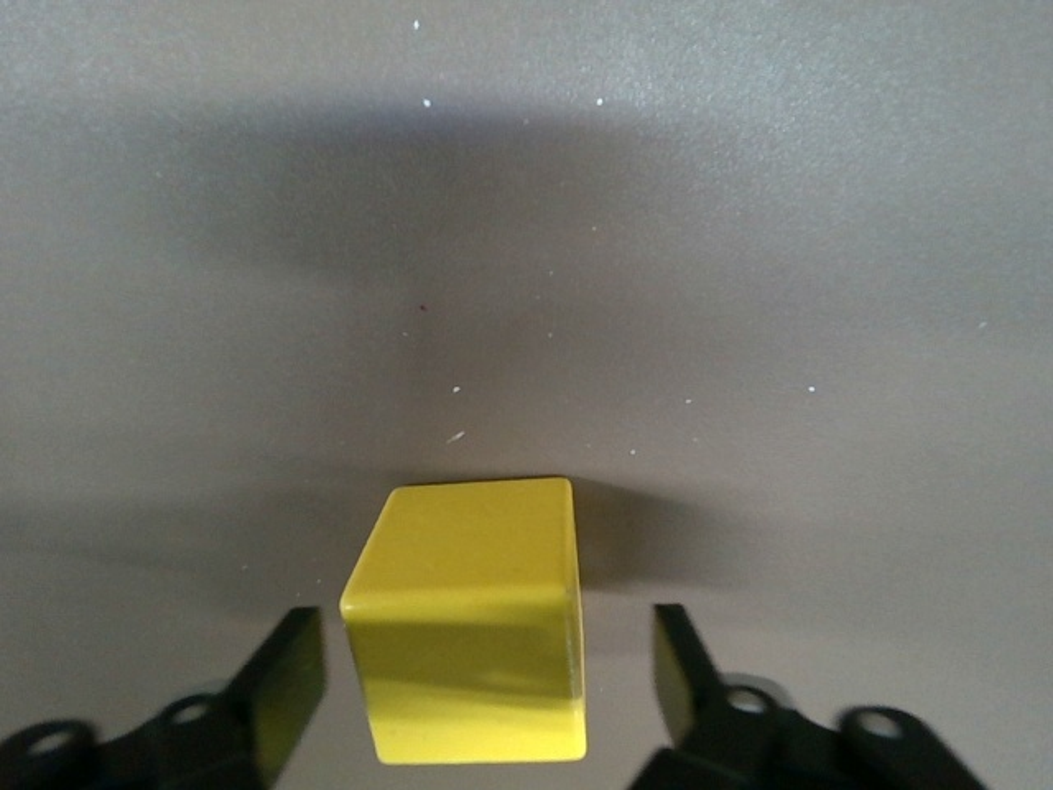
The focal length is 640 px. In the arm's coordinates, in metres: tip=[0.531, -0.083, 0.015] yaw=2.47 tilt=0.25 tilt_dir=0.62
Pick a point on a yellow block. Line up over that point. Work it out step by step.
Yellow block: at (463, 593)
Going straight down, the gripper lands at: (488, 629)
Offset right in the picture ~ -0.003 m
Offset up in the picture ~ 0.023 m
Picture right, in the arm's axes = (cos(yaw), sin(yaw)) = (cos(2.47), sin(2.47)) = (-0.783, 0.622)
Picture up, in the arm's axes = (-sin(yaw), cos(yaw)) = (-0.622, -0.783)
Move = offset right * picture right + offset up * picture up = -0.003 * (-0.783, 0.622) + 0.023 * (-0.622, -0.783) = (-0.012, -0.020) m
Target = tip + move = (0.531, -0.083) + (-0.012, -0.020) = (0.519, -0.103) m
Distance to move = sqrt((-0.012)**2 + (-0.020)**2) = 0.023 m
Lined up to begin with (within 0.02 m)? 0.023 >= 0.02, so no
